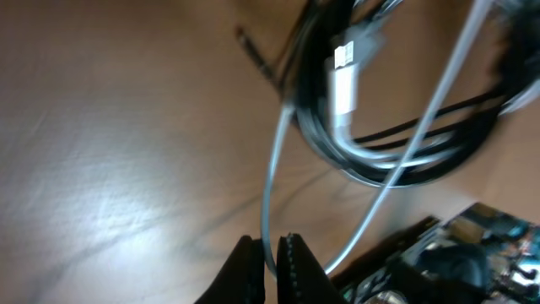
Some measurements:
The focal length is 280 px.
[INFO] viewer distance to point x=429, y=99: 0.42 m
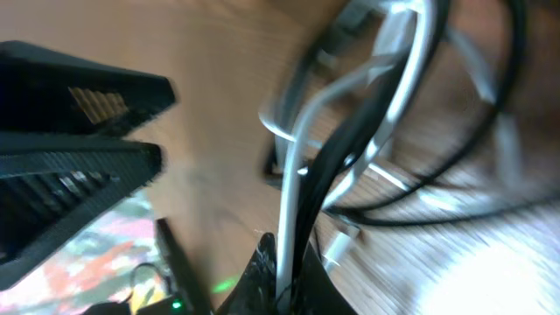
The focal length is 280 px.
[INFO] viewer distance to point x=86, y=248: 0.90 m
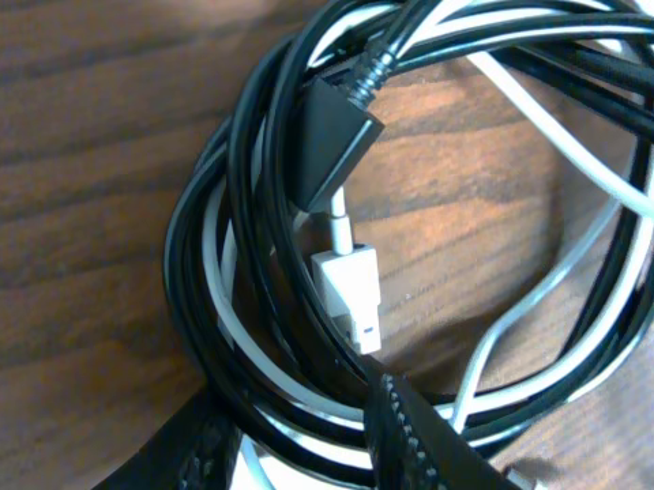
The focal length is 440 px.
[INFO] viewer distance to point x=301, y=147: 0.08 m
